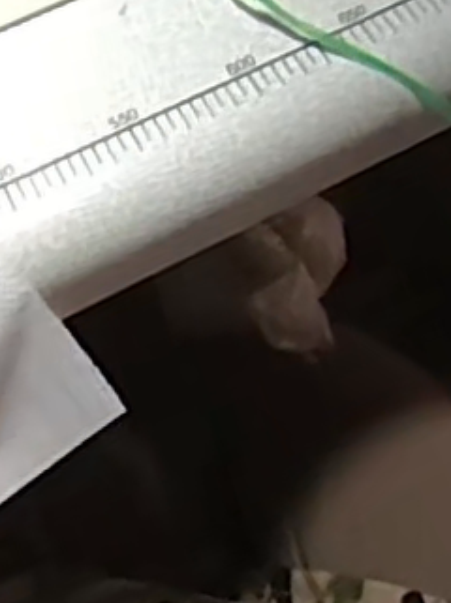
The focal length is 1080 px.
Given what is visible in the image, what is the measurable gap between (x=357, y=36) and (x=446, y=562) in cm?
25.5

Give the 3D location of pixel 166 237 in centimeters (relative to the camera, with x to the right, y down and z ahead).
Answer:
(-2.2, -2.3, 39.5)

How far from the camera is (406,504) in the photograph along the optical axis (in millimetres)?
547

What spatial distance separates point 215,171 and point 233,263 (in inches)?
6.86

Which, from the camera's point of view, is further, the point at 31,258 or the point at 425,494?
the point at 425,494

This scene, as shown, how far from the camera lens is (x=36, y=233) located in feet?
1.24

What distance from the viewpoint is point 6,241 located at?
1.238 feet

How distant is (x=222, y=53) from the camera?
1.326ft

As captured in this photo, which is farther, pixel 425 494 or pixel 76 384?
pixel 425 494

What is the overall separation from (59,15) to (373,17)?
122mm

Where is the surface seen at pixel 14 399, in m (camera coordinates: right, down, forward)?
(-0.075, 0.034, 0.391)

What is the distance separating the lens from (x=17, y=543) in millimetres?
587

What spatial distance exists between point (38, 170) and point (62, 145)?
0.52 inches

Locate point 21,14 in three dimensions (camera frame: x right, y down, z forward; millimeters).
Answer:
(-80, -113, 415)

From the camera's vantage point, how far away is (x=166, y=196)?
387 mm

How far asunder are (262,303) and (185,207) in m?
0.17

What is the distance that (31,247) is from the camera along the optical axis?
1.240 feet

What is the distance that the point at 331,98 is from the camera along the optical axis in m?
0.40

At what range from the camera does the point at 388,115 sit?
1.329ft

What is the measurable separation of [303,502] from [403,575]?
0.07m
